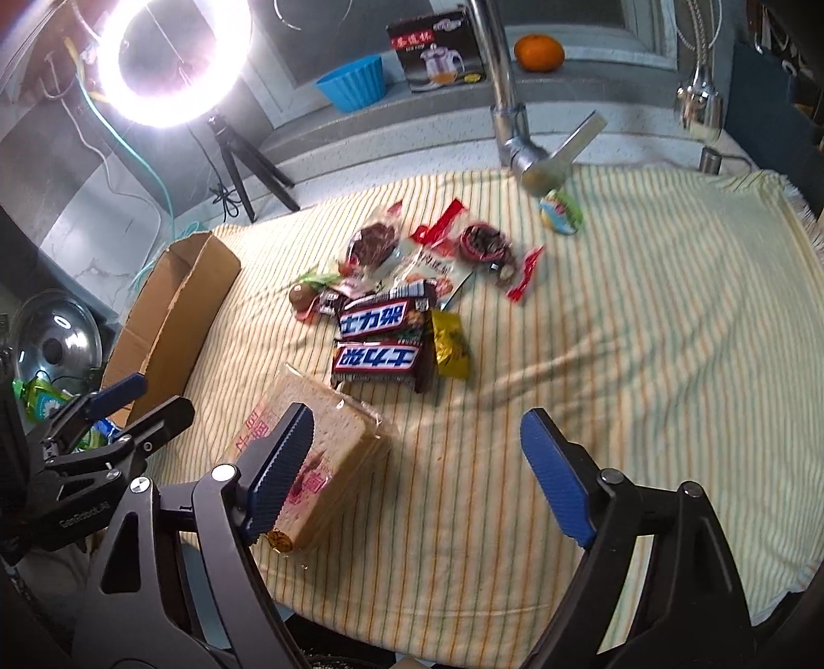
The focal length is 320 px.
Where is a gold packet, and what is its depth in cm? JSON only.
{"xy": [450, 350], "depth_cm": 19.6}
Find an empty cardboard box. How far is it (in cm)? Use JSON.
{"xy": [169, 314], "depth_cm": 26.2}
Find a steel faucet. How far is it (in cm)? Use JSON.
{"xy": [509, 113], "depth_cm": 23.6}
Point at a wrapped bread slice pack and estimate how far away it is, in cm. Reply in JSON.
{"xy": [330, 453], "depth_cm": 17.3}
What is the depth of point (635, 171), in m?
0.229
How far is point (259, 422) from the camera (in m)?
0.188
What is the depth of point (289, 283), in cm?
30.5
